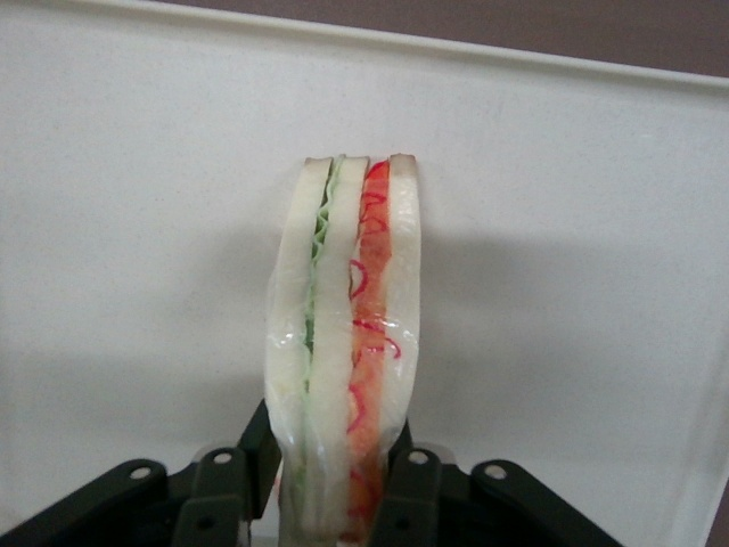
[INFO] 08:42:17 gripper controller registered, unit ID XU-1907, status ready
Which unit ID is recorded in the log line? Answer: XU-1907
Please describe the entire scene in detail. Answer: A sandwich in clear plastic wrap is positioned between two black gripper fingers, with its layered edge facing the camera. It has white bread with a green layer on one side and an orange-red filling on the other. Behind it is a plain white tray-like surface with a raised rim, and a brownish surface is visible beyond the rim.
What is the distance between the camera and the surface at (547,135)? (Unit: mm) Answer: ~191 mm
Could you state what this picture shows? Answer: The picture shows a plastic-wrapped sandwich between the black fingers of a gripper, above a white tray-like surface.
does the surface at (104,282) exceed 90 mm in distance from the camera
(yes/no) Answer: Yes
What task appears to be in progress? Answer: A gripper appears to be picking up or placing a wrapped sandwich.
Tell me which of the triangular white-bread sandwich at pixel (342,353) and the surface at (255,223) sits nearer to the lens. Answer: The triangular white-bread sandwich at pixel (342,353)
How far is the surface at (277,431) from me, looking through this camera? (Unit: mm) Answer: ~129 mm
